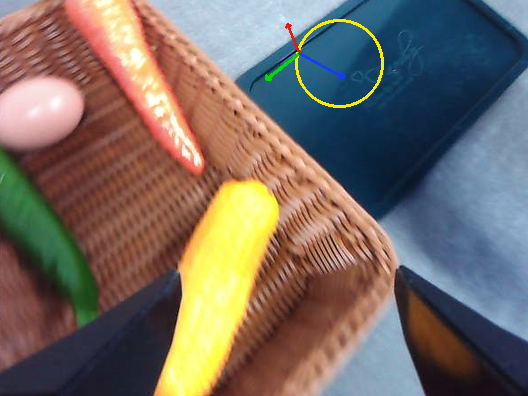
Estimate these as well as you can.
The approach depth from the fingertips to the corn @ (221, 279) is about 9.2 cm.
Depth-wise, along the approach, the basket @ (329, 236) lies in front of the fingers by 13.1 cm.
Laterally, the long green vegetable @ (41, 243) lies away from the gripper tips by 14.8 cm left.
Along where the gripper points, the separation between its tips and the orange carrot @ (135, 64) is 17.8 cm.
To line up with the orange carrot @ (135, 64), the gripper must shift left.
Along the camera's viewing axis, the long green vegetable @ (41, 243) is 24.3 cm out.
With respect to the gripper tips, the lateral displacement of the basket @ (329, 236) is 2.5 cm right.
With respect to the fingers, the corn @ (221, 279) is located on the left.
